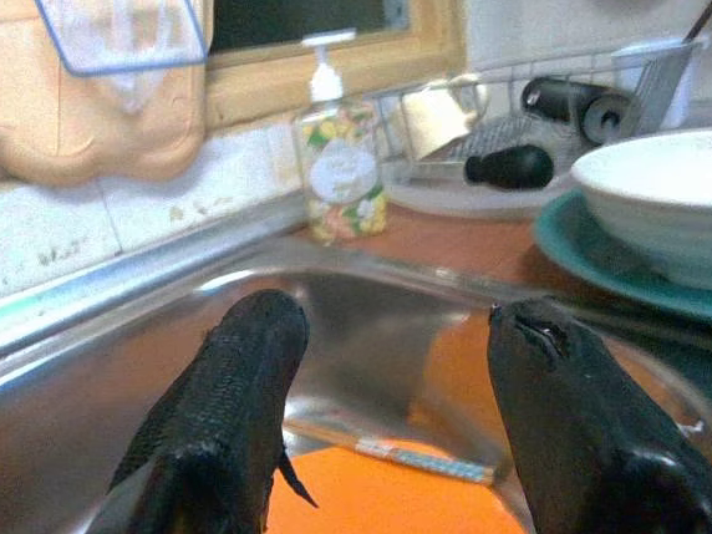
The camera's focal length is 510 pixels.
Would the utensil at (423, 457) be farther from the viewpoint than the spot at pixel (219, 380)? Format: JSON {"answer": true}
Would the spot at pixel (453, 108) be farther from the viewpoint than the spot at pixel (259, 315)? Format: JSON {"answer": true}
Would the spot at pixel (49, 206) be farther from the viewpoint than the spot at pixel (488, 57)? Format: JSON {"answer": false}
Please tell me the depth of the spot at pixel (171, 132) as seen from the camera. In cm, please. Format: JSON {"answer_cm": 46.0}
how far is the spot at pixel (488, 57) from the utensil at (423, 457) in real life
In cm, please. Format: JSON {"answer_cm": 67.4}
